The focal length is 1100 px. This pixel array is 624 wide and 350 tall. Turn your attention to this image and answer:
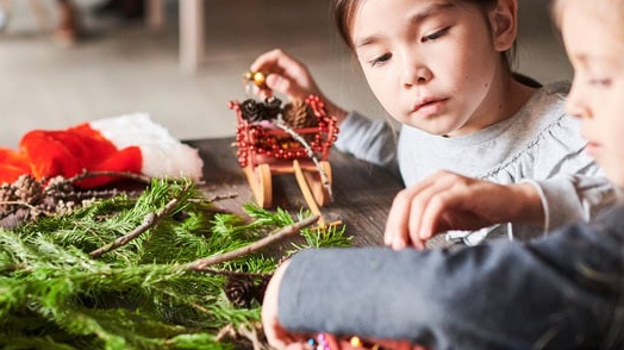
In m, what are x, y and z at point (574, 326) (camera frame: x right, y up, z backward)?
(0.19, -0.11, -0.82)

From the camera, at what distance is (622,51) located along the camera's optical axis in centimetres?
80

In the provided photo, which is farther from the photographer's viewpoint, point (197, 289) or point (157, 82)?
point (157, 82)

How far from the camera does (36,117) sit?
3.94m

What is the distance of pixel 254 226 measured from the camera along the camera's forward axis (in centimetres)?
121

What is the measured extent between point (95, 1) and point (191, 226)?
15.6 ft

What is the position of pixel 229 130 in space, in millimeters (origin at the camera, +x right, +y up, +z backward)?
(-283, 153, -3770)

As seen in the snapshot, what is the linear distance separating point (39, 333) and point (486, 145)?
2.10 feet

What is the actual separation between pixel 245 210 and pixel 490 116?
1.08ft

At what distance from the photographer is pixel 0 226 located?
118 cm

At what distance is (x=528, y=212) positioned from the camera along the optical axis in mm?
988

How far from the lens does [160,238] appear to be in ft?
3.75

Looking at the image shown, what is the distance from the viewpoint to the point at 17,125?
12.6 feet

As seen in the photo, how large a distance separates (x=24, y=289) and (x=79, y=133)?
548 millimetres

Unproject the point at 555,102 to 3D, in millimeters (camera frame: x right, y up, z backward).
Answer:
(289, 86, -1324)

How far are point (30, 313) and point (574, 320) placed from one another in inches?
17.9

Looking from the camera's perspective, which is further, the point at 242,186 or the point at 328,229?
the point at 242,186

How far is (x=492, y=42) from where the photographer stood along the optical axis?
4.26 feet

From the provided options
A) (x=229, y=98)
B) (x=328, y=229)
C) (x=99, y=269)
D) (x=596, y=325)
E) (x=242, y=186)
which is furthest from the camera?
(x=229, y=98)

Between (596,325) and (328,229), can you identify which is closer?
(596,325)

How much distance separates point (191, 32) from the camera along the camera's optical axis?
4470 mm

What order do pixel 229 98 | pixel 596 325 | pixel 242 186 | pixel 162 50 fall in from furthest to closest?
pixel 162 50, pixel 229 98, pixel 242 186, pixel 596 325

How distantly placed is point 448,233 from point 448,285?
1.57 ft
